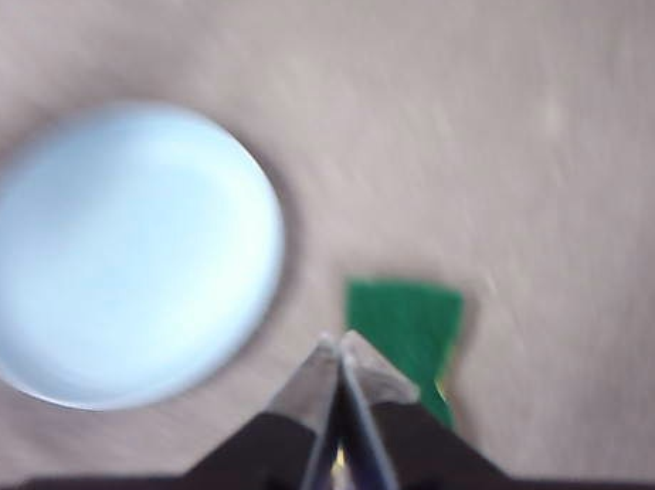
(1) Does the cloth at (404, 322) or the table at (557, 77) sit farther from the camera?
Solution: The farther one is the table.
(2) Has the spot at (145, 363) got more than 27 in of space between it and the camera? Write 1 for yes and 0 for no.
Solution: 0
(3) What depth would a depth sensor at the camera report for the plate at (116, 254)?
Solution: The plate at (116, 254) sits about 16.6 in away.
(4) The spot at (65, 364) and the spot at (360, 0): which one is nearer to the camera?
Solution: The spot at (65, 364) is closest.
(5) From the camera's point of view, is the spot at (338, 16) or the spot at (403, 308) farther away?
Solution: The spot at (338, 16) is farther.
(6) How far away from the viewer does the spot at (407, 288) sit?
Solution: It's roughly 14.0 in from the lens.
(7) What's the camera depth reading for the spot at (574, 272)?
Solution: About 15.3 in.
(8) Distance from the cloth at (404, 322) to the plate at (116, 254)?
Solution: Estimated: 7.8 in.
